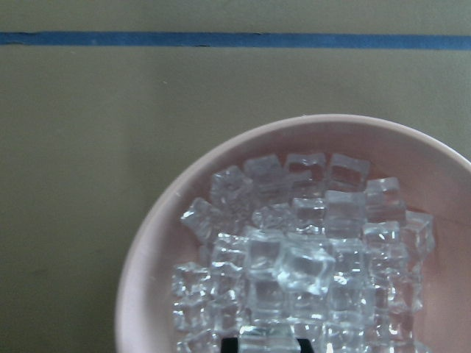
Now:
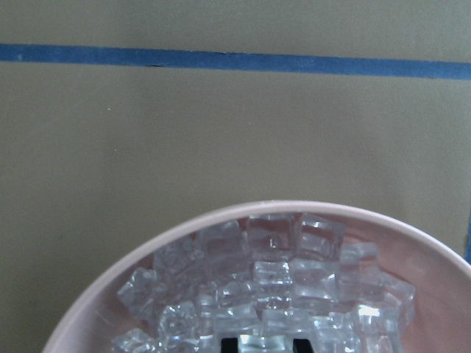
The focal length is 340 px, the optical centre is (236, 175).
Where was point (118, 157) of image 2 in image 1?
[172, 122]
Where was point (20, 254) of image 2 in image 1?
[88, 207]
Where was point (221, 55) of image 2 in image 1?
[257, 35]
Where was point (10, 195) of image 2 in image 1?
[82, 157]
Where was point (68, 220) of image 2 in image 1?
[129, 177]
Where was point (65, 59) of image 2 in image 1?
[130, 42]
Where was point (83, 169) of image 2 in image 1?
[142, 133]
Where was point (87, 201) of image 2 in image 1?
[145, 161]
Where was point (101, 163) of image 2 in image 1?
[158, 128]
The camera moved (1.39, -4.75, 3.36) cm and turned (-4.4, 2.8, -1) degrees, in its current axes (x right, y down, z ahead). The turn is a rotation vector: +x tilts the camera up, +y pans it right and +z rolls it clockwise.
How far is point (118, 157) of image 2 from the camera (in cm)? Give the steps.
Match in image 1: (172, 122)
Lens distortion: small
With the camera's turn undone = (172, 122) rotated by (4.4, -2.8, 1) degrees = (155, 93)
Parallax in y = 93 - 157 = -64 px
Pixels from centre = 93 - 175 = -82 px
Depth = (focal length * move down - pixels from centre * move ahead) / parallax = (340 * (-4.75) - (-82) * 3.36) / (-64) = (-1615 - (-275.52)) / (-64) = -1339.48 / (-64) = 20.9 cm
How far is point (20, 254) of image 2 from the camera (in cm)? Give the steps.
Match in image 1: (88, 207)
Lens distortion: small
With the camera's turn undone = (88, 207) rotated by (4.4, -2.8, 1) degrees = (68, 178)
Parallax in y = 178 - 254 = -76 px
Pixels from centre = 178 - 175 = 3 px
Depth = (focal length * move down - pixels from centre * move ahead) / parallax = (340 * (-4.75) - 3 * 3.36) / (-76) = (-1615 - 10.08) / (-76) = -1625.08 / (-76) = 21.4 cm
